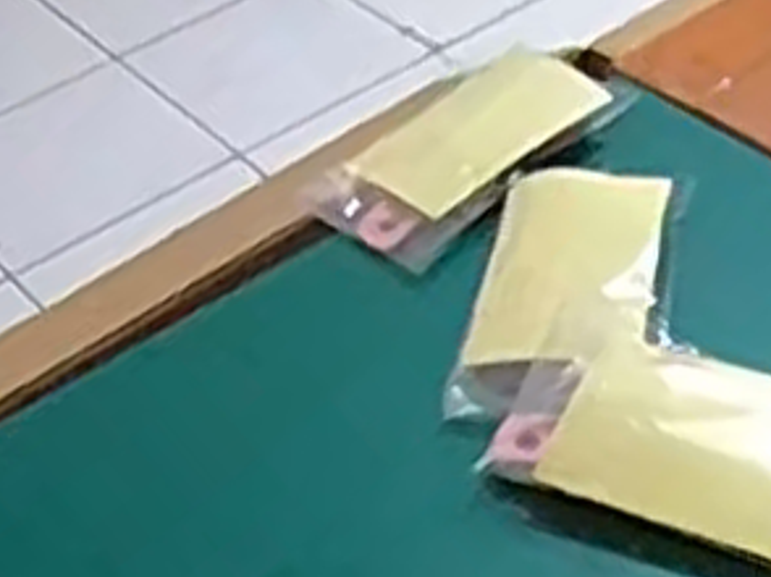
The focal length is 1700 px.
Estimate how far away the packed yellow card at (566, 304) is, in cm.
58.2
